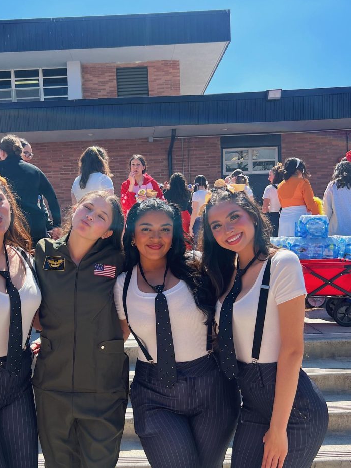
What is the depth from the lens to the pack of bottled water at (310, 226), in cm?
478.1
